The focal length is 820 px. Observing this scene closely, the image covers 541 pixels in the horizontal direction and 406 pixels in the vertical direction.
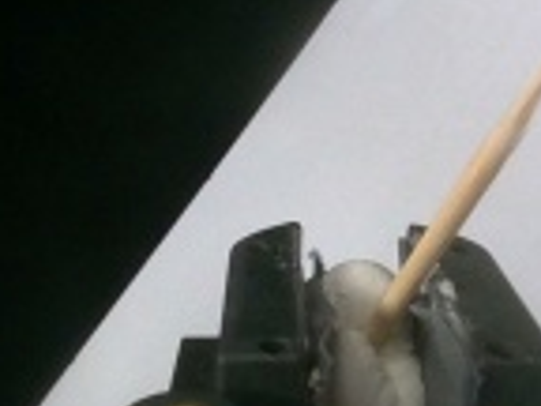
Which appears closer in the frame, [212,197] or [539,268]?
[539,268]

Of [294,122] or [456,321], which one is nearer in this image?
[456,321]

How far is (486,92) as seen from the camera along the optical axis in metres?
0.330

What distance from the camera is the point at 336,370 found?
91 mm

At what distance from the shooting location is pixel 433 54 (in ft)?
1.219

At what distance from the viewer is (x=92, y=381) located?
427 millimetres

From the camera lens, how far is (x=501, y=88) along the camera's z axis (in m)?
0.324

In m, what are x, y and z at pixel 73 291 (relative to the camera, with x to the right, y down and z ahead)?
(-0.217, 0.098, 0.895)

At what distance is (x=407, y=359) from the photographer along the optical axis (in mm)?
93

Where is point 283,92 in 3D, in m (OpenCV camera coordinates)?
(0.007, -0.061, 0.458)

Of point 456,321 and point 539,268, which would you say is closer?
point 456,321

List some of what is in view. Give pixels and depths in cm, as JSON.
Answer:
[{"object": "white marshmallow", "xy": [366, 396], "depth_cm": 9.0}]

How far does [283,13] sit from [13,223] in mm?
362

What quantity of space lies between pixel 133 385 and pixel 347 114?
167 millimetres

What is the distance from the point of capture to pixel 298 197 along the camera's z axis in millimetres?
383

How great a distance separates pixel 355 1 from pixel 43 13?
1.495 feet

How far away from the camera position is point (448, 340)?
0.084 meters

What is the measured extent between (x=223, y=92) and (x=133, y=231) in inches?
7.07
